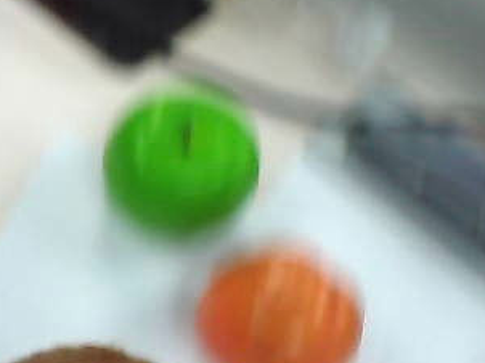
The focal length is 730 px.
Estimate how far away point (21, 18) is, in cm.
46.7
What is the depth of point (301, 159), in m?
0.46
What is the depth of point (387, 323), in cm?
40.8
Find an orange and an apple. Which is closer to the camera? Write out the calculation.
Orange: at (277, 320), depth ≈ 31.2 cm
Apple: at (180, 154), depth ≈ 35.1 cm
Depths: 31.2 < 35.1
Closer: orange
